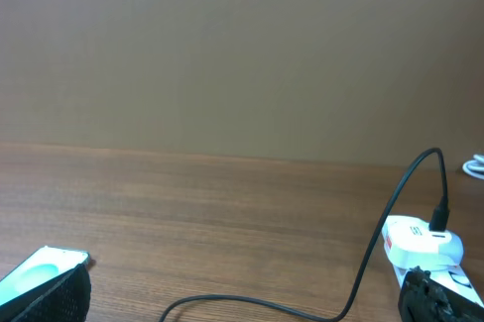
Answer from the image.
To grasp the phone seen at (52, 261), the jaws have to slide left.
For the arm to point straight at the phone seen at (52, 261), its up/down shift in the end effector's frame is 17.5 cm down.
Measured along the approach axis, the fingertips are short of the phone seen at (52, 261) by 21.1 cm.
